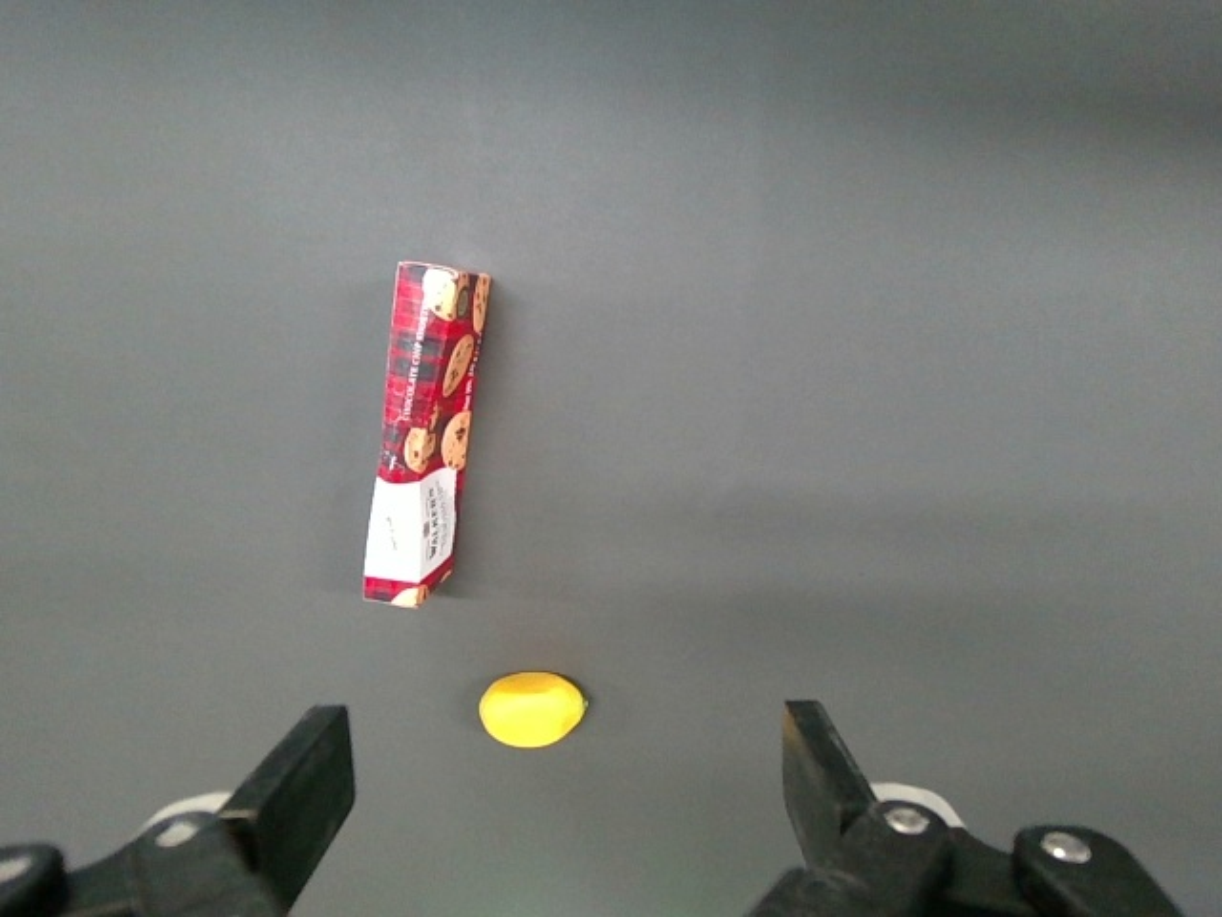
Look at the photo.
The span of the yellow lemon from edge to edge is 0.057 metres.
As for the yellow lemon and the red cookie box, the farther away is the yellow lemon.
